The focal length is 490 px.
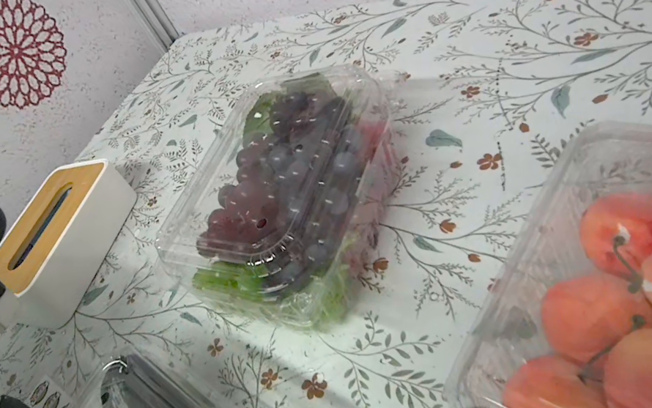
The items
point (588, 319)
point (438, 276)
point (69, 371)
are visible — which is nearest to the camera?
point (588, 319)

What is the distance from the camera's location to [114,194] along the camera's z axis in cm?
54.6

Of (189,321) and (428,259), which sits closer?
(428,259)

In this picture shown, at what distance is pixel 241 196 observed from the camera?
37.2 cm

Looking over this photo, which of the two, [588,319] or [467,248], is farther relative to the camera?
[467,248]

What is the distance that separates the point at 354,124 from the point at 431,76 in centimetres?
15.8

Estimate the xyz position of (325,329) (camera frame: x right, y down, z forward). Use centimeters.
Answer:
(-0.4, 8.2, 36.9)

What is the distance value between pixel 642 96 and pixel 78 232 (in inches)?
19.89

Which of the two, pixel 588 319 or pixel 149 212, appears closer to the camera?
pixel 588 319

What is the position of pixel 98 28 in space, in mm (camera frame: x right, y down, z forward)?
(-414, -299, 811)

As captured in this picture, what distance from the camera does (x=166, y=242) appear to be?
449 millimetres

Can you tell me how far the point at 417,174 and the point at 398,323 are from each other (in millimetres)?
124

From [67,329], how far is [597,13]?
22.18 inches

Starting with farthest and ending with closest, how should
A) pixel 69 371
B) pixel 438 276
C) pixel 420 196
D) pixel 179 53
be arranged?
1. pixel 179 53
2. pixel 69 371
3. pixel 420 196
4. pixel 438 276

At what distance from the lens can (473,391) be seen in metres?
0.277

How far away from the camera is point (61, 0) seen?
0.746m

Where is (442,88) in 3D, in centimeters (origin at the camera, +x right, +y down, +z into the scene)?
(10.1, -10.2, 48.0)

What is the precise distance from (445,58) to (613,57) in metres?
0.133

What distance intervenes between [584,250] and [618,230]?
0.018 m

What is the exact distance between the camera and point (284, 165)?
14.63 inches

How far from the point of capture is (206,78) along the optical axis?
702mm

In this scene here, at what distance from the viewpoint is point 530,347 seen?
27.9cm

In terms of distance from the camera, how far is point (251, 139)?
42.9 cm
